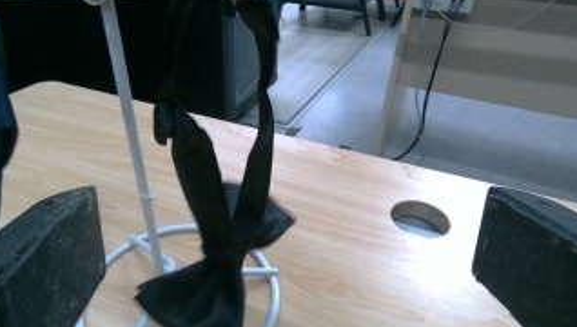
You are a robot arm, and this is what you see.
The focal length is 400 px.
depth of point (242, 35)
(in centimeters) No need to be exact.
159cm
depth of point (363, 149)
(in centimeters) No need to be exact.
168cm
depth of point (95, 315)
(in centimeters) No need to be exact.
25cm
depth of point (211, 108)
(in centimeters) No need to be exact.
157cm
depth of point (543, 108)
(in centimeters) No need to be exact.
130cm
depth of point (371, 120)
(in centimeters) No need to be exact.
189cm
